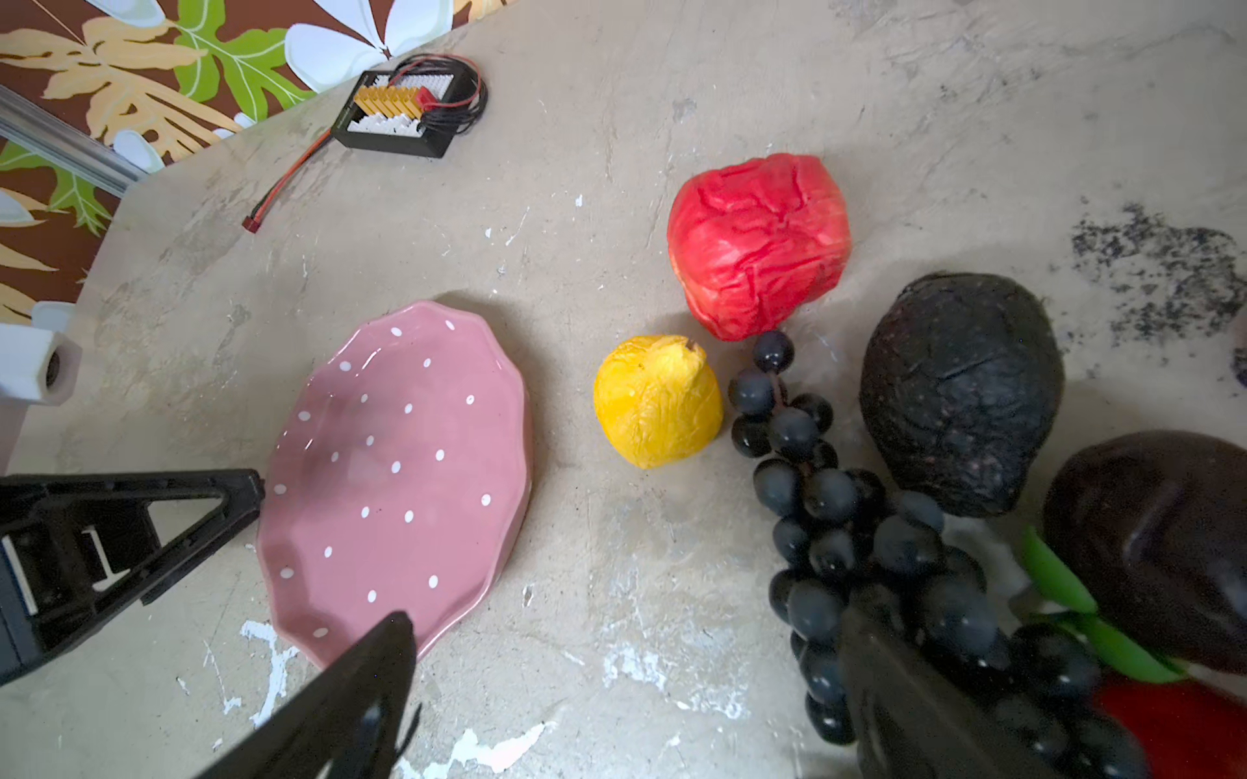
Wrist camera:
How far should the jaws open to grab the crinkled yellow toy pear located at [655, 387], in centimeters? 5.3 cm
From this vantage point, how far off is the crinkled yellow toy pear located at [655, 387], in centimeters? 17.6 cm
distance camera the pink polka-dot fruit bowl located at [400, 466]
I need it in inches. 10.5 in
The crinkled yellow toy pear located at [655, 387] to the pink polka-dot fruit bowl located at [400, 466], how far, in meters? 0.179 m
